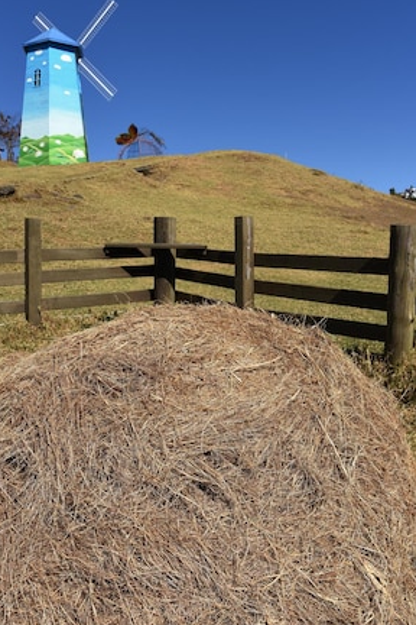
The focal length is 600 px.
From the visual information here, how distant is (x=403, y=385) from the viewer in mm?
5522

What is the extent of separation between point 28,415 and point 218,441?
0.75 meters

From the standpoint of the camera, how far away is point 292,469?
216 cm

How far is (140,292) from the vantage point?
8458 mm

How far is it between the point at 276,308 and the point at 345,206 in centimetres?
2388

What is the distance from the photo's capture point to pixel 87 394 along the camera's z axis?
2.32m

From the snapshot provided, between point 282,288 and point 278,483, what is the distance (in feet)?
16.3

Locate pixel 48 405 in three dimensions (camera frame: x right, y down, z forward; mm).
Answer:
(-615, 358, 2295)

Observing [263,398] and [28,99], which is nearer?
[263,398]

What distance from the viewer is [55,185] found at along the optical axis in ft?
86.9

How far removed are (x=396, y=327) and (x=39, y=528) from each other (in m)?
4.49

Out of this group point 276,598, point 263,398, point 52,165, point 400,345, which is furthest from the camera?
point 52,165

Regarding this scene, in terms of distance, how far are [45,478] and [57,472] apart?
44 millimetres

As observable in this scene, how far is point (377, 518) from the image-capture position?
7.29 ft

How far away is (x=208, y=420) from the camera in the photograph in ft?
7.17

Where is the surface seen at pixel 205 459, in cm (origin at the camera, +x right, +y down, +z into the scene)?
(-1, 51, 210)

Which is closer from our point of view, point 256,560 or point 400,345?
point 256,560

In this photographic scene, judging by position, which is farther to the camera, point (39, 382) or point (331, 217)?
point (331, 217)

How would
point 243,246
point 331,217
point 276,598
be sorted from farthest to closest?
point 331,217
point 243,246
point 276,598

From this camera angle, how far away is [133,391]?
2.30 meters

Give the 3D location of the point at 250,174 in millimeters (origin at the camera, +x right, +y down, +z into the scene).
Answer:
(2766, -9018, 39182)

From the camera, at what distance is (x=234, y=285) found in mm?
7442

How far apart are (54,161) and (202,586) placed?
3963 centimetres
